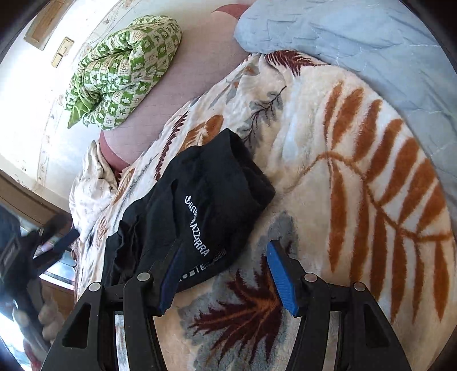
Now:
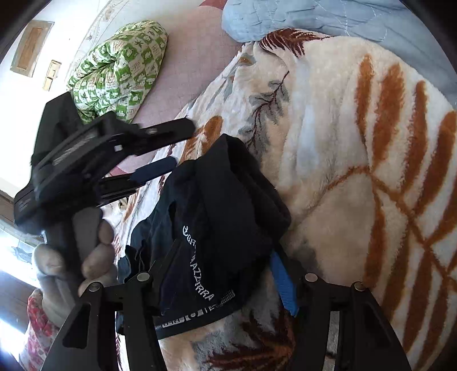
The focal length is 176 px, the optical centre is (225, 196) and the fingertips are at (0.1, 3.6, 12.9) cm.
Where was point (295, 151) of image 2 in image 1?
[282, 147]
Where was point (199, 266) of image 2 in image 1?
[198, 226]
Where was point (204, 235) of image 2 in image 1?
[204, 202]
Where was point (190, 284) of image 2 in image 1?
[188, 245]
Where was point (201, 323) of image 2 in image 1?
[191, 283]
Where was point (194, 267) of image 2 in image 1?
[194, 227]
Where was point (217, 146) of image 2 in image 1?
[220, 137]
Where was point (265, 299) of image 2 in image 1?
[249, 260]
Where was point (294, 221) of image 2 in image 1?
[277, 197]
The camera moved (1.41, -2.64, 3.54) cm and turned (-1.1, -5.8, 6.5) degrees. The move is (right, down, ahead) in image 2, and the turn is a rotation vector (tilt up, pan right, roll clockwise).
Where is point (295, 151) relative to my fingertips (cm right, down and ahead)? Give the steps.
In image 1: (282, 147)
Lens distortion: too large to triangulate
Estimated depth ≈ 13.0 cm
Right of the camera ≈ 5.6 cm
Down from the camera ≈ -3.6 cm
From the fingertips = (right, down, depth) - fingertips = (5.6, -3.6, 13.0) - (0.1, 3.6, 12.9) = (5.5, -7.2, 0.1) cm
Would the fingertips close on that exact spot? no
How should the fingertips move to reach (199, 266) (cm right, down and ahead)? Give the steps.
In image 1: (198, 226)
Lens distortion: too large to triangulate
Estimated depth ≈ 11.9 cm
Right of the camera ≈ -1.9 cm
Down from the camera ≈ 5.0 cm
From the fingertips = (right, down, depth) - fingertips = (-1.9, 5.0, 11.9) - (0.1, 3.6, 12.9) = (-2.0, 1.4, -1.0) cm
Would the fingertips close on that exact spot? maybe
